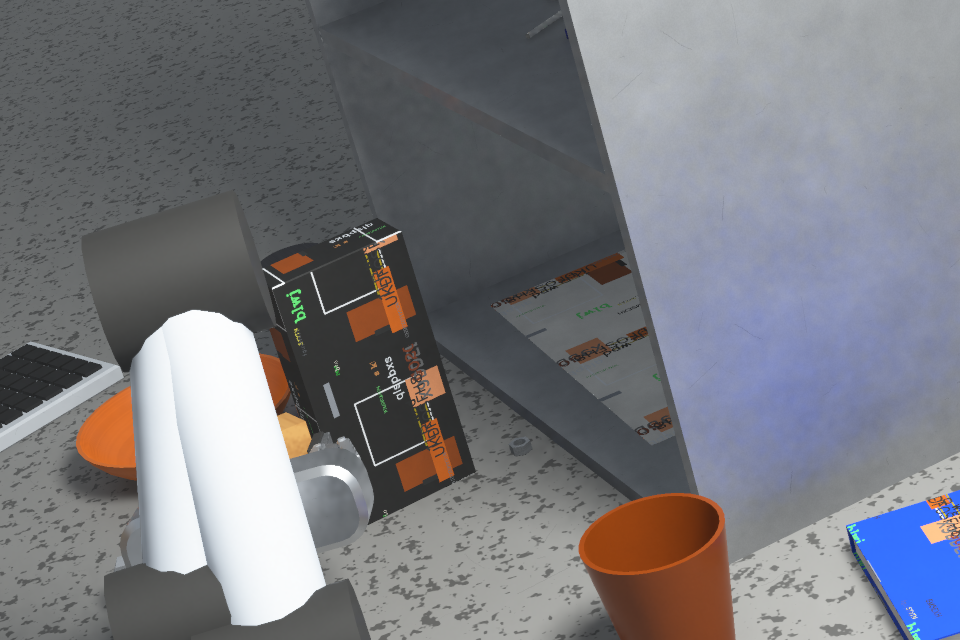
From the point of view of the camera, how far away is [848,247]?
1338 mm

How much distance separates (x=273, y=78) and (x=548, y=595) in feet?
3.85

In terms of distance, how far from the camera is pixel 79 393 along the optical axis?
182.4 cm

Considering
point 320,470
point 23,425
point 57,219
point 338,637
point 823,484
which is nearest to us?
point 338,637

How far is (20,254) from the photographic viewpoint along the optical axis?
218.0 cm

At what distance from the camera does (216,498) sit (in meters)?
1.14

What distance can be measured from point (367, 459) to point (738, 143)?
359mm

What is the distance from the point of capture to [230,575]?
113.7 centimetres

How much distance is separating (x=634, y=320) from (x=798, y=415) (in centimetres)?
32.5

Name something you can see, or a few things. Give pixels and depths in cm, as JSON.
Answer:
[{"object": "nut", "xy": [520, 446], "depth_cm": 155.4}]

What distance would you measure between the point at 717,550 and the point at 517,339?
18.75 inches

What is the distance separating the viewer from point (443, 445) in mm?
1536

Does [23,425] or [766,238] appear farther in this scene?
[23,425]

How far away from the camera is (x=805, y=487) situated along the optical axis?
1373 mm

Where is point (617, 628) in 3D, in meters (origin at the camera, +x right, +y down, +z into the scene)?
(0.073, 0.164, 1.267)

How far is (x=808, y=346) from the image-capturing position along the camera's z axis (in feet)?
4.42

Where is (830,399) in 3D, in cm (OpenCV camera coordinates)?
(20.0, 4.5, 136.2)

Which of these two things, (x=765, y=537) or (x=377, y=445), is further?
(x=377, y=445)
